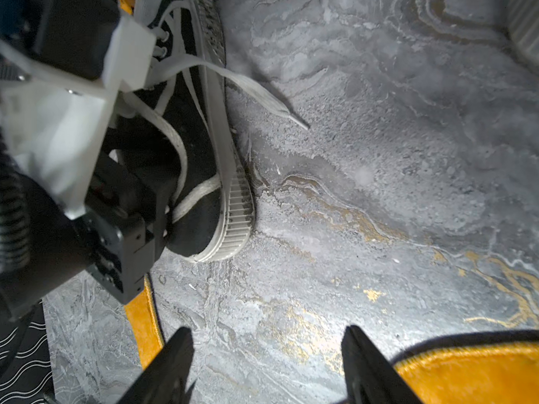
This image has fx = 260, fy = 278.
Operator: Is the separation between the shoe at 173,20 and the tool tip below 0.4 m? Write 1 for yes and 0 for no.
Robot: 1
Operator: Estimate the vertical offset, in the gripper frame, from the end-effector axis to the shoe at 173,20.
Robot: up: 0.115 m
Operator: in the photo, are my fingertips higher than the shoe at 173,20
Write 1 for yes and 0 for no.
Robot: 0
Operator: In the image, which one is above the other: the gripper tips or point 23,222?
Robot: point 23,222
